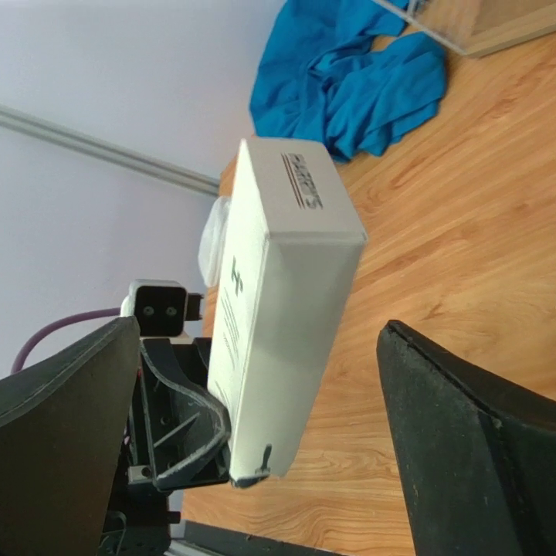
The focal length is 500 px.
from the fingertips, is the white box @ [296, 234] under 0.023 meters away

no

